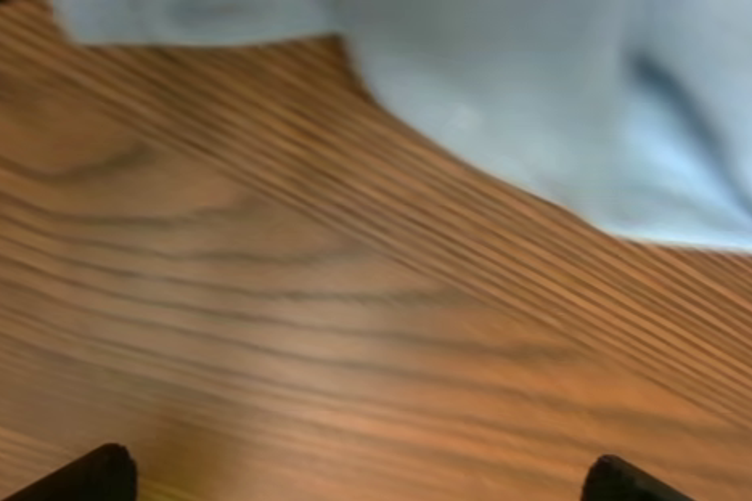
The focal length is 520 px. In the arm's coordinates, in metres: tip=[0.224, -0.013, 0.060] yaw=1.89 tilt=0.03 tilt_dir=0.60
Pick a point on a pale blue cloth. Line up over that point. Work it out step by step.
Pale blue cloth: pixel (674, 113)
Going straight down, the gripper lands at: (359, 294)
Offset right in the image ~ 0.079 m
Offset up in the image ~ 0.054 m
Image right, in the arm's axes = (cos(yaw), sin(yaw)) = (cos(1.89), sin(1.89)) = (-0.314, 0.949)
Image up, in the arm's axes = (-sin(yaw), cos(yaw)) = (-0.949, -0.314)
Move = offset right * image right + offset up * image up = 0.079 * (-0.314, 0.949) + 0.054 * (-0.949, -0.314) = (-0.076, 0.058) m
New position = tip + move = (0.224, -0.013) + (-0.076, 0.058) = (0.148, 0.045) m
Length of the move = sqrt((-0.076)**2 + 0.058**2) = 0.096 m
Lined up before the move (within 0.02 m)? 0.096 >= 0.02, so no
